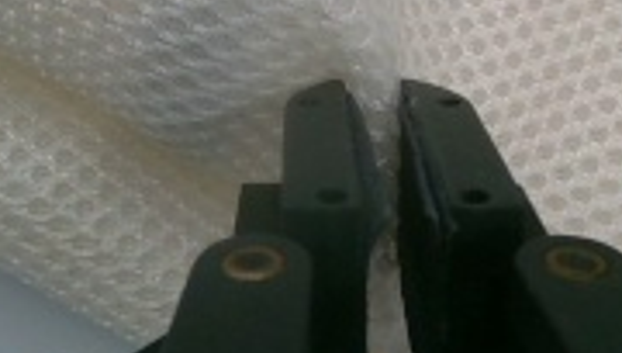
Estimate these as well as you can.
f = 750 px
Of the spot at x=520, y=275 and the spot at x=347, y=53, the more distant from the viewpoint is the spot at x=347, y=53.
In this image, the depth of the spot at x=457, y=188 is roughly 8.2 centimetres.
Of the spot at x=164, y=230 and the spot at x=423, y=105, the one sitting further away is the spot at x=164, y=230.
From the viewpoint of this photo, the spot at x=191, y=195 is 12.6 centimetres away.
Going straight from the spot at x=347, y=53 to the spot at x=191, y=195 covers 3.8 centimetres.
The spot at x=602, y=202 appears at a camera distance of 12.5 centimetres.
